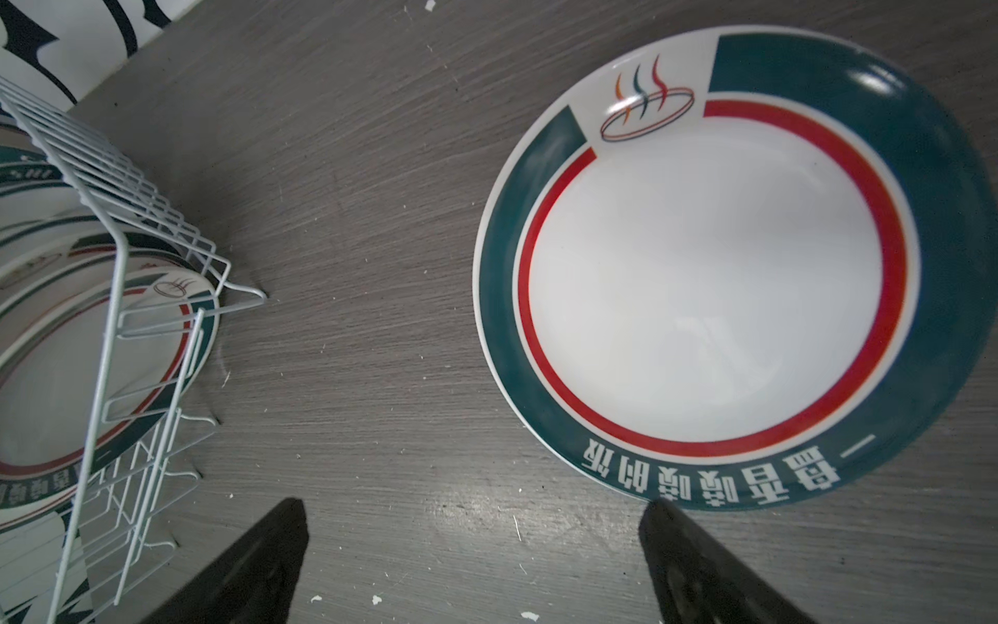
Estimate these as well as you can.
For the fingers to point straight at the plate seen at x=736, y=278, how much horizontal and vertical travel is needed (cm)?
Lining up the fingers on the plate seen at x=736, y=278 means moving them 11.2 centimetres to the right and 3.2 centimetres up.
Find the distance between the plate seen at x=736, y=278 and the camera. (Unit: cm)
The depth of the plate seen at x=736, y=278 is 15.5 centimetres.
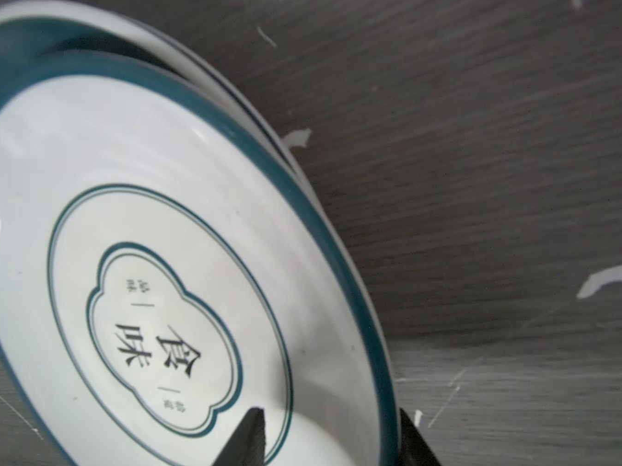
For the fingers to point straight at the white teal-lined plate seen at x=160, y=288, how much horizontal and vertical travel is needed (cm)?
Lining up the fingers on the white teal-lined plate seen at x=160, y=288 means moving them 6.3 centimetres to the left and 2.4 centimetres up.
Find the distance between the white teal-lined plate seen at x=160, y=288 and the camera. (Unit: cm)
The depth of the white teal-lined plate seen at x=160, y=288 is 11.4 centimetres.
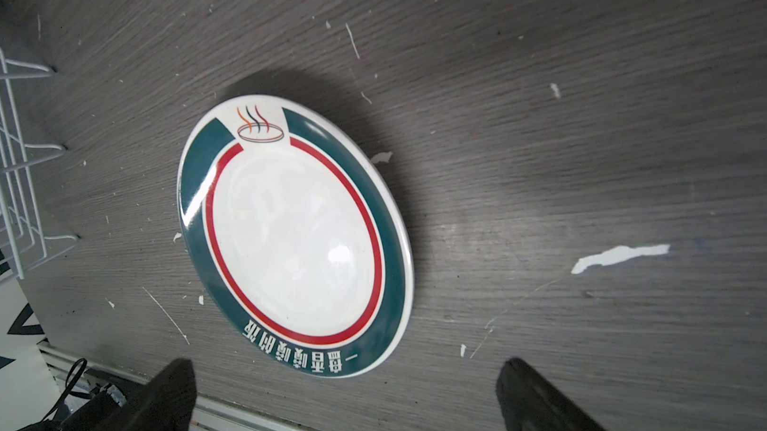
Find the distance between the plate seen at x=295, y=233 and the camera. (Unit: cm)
The depth of the plate seen at x=295, y=233 is 20.9 centimetres.
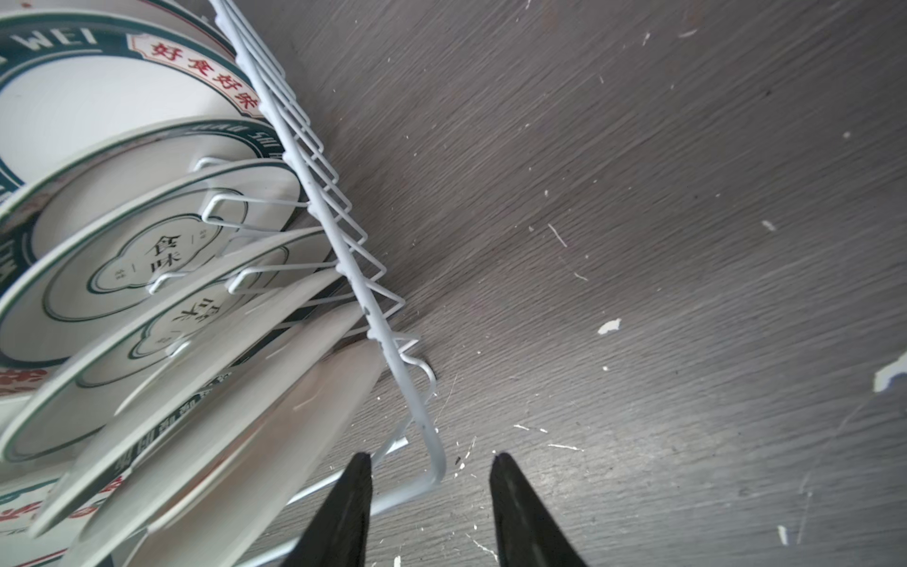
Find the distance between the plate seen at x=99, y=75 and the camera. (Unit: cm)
The depth of the plate seen at x=99, y=75 is 15.2 centimetres.
